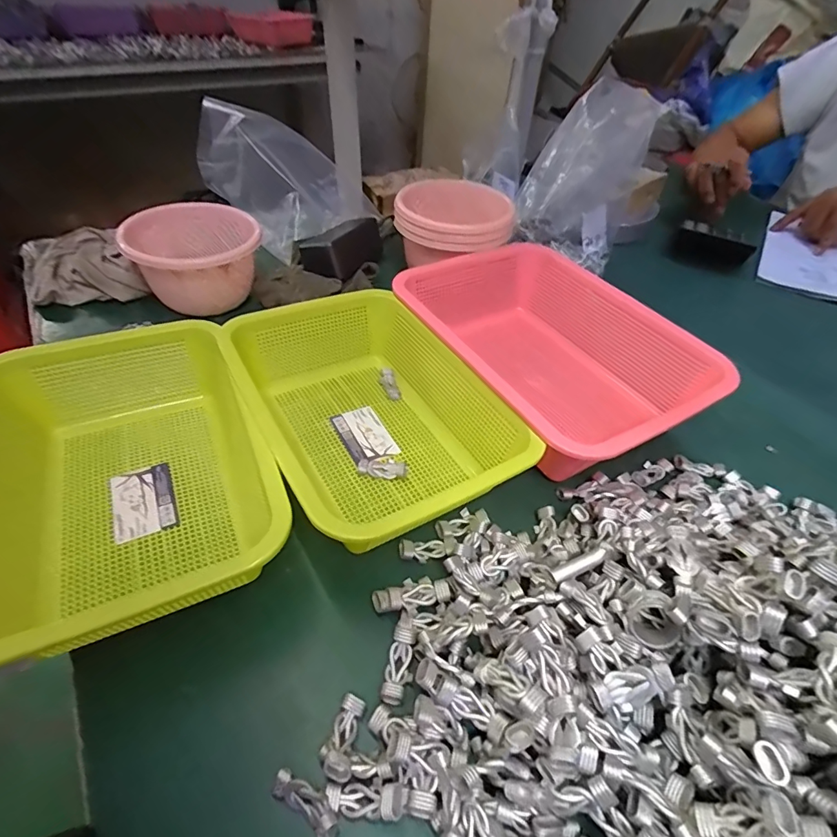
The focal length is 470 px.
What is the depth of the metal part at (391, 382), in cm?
49.9
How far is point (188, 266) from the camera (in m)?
0.513
